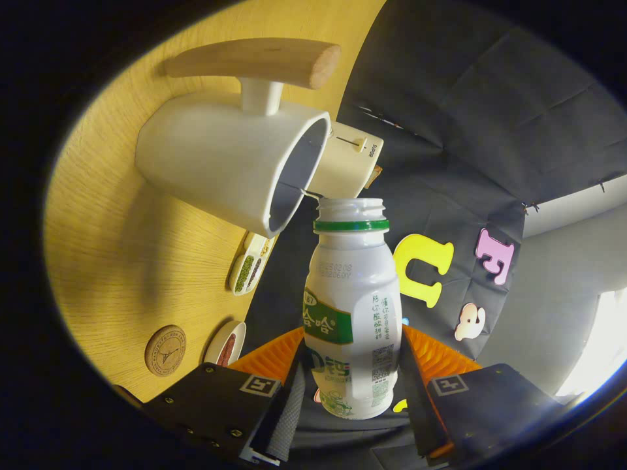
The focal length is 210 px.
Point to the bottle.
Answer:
[353, 307]

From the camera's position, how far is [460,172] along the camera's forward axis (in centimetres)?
103.5

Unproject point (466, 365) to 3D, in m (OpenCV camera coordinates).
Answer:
(0.070, 0.075, 0.065)

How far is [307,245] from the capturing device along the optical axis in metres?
0.857

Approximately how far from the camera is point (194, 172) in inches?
4.43

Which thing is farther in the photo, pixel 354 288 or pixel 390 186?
pixel 390 186

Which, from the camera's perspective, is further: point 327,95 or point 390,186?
point 390,186

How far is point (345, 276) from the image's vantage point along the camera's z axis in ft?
0.317

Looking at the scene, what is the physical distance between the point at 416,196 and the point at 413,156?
0.942 feet

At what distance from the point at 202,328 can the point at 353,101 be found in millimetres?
1288

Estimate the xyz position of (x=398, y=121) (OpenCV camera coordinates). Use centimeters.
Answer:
(43.7, -75.0, 98.6)

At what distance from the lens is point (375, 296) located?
0.094m

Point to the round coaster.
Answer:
(165, 350)

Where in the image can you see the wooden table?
[124, 248]

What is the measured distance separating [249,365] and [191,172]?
0.129 meters

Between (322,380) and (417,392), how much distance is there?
0.066 meters

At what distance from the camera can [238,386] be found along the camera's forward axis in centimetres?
6.3

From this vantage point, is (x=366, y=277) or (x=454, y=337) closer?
(x=366, y=277)

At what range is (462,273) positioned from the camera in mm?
909

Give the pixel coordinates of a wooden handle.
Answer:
[255,59]

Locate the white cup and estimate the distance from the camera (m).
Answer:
(228, 160), 0.105 m

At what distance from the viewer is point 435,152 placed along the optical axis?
41.19 inches
